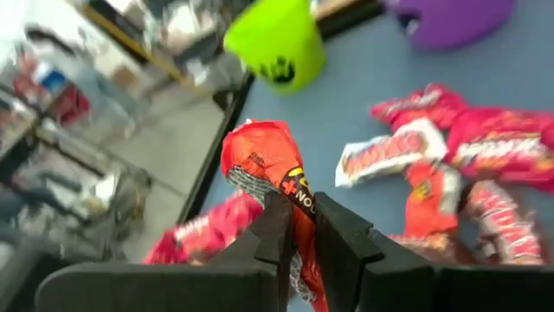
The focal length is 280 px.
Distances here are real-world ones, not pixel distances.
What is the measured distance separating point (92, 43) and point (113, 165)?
2.339 meters

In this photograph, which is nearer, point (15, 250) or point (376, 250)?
point (376, 250)

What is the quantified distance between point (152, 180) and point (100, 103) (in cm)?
160.9

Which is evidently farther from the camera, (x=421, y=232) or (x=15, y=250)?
(x=15, y=250)

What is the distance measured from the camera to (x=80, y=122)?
376.5cm

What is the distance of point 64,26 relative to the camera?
410.8cm

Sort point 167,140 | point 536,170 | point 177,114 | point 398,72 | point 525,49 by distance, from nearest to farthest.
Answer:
point 536,170, point 525,49, point 398,72, point 167,140, point 177,114

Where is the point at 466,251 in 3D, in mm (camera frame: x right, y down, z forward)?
(121, 60, 179)

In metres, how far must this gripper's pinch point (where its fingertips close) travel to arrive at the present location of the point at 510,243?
0.132

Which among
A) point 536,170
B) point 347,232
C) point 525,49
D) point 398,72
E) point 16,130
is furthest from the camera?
point 16,130

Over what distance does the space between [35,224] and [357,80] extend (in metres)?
3.111

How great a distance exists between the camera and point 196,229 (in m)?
0.354

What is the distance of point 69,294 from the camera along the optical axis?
0.036m

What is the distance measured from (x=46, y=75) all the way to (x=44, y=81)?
2.79 inches

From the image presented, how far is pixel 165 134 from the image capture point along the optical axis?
3.228m

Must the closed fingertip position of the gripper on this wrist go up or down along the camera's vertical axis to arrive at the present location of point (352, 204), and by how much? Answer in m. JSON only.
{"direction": "down", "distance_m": 0.025}

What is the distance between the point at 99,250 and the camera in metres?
2.343

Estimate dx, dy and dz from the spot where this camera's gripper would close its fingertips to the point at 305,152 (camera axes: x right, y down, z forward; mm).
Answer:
(23, -28, 243)

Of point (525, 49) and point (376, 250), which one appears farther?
point (525, 49)

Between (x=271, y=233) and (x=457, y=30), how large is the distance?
327 millimetres

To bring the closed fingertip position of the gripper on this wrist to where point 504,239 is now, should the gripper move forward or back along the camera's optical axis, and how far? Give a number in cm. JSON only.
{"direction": "forward", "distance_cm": 5.0}

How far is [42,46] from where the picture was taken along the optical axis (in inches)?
129.80

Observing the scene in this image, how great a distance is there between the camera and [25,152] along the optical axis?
7.514 ft

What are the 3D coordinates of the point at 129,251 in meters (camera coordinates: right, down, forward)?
(-1.155, 0.716, 2.151)

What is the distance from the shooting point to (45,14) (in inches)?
155.81

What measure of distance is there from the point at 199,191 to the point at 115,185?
106.36 inches

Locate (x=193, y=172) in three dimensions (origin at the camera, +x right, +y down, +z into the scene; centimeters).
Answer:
(-70.7, 10.8, 231.9)
